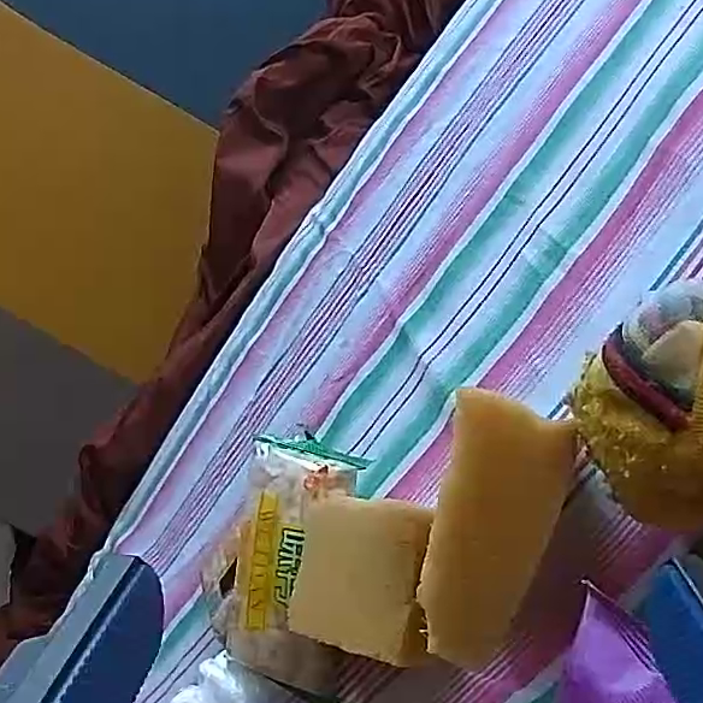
### If the camera panned left, would the yellow sponge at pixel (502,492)'s distance from the centre of the view grow?
yes

### Going by the picture, should the yellow sponge be shifted right or left to make it more off-centre?
right

